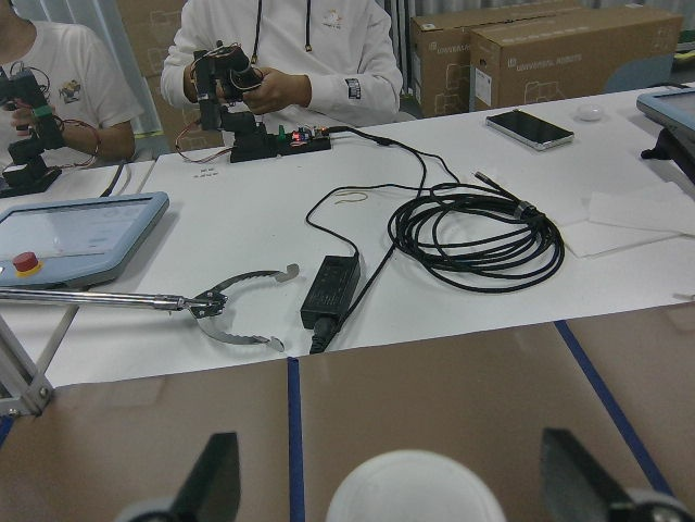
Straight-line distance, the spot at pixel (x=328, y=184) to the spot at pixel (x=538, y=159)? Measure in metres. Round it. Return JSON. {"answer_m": 0.36}
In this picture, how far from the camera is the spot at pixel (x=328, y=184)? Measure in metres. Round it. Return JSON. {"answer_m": 0.87}
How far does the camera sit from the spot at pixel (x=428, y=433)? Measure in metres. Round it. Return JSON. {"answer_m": 0.37}
